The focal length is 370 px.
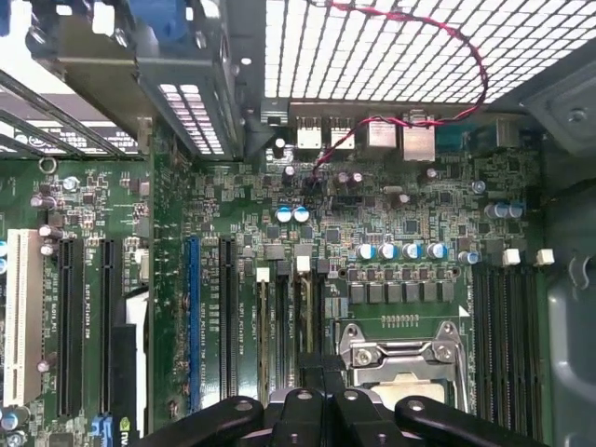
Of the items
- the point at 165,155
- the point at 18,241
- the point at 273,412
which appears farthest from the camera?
the point at 18,241

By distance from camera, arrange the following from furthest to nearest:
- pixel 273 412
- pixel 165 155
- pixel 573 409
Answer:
pixel 573 409
pixel 165 155
pixel 273 412

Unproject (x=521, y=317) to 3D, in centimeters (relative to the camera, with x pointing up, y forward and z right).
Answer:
(-5.1, 21.2, 13.1)

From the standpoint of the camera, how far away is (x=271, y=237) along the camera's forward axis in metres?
0.20

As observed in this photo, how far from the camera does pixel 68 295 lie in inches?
7.40

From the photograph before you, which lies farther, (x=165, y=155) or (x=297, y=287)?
(x=297, y=287)

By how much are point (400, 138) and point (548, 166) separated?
0.10m

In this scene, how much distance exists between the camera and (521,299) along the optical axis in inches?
8.34

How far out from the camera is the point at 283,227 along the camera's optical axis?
0.21 metres

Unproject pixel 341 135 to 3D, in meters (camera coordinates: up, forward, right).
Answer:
(0.049, 0.195, 0.024)

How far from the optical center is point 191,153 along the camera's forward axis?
18.4cm

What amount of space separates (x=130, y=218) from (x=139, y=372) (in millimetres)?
96

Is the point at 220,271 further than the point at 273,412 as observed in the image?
Yes

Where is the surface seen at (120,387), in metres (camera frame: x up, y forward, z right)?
(-0.056, 0.128, -0.062)

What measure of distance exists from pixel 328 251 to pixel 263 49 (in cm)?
11.3

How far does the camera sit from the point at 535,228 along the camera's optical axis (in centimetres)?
21.9

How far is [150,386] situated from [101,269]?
88mm

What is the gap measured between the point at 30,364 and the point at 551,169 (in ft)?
0.98

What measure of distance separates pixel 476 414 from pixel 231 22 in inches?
9.09

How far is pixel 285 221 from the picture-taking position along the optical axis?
7.79 inches

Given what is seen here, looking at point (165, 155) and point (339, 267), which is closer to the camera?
point (165, 155)

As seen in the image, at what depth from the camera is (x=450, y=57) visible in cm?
13.4

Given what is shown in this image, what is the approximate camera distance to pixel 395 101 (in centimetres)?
17.7
